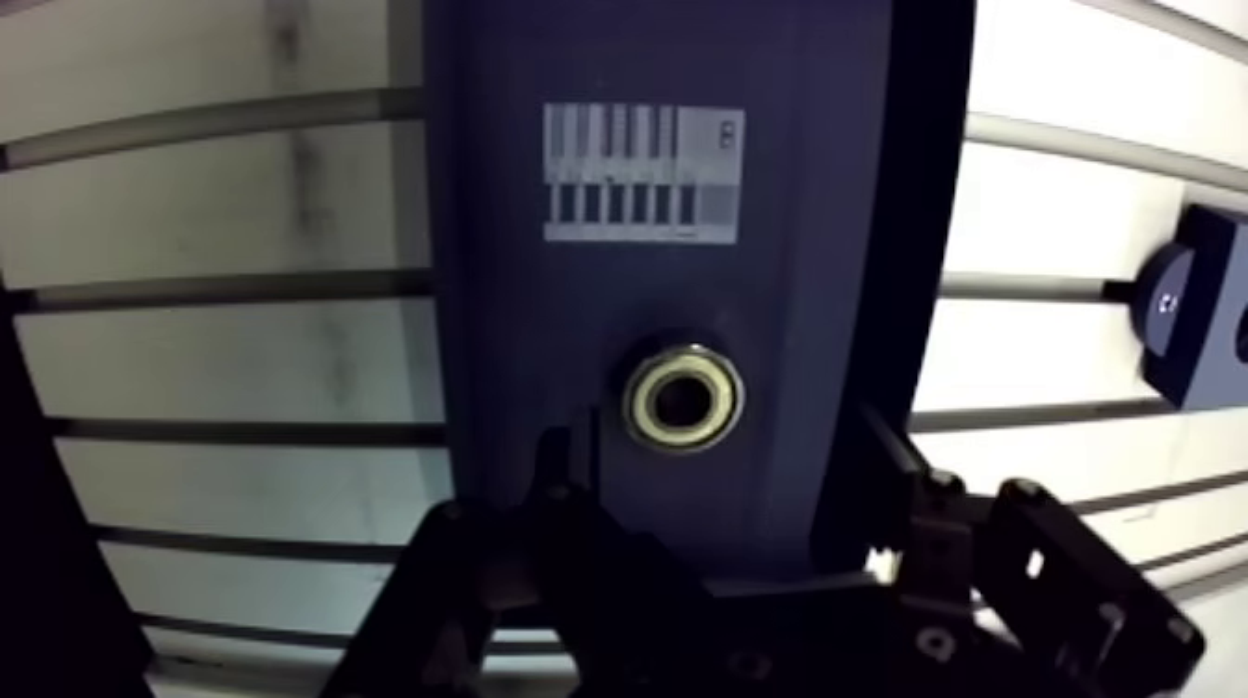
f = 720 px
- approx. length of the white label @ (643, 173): 5.1 cm
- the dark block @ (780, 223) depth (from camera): 18.4 cm
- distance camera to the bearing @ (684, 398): 20.2 cm
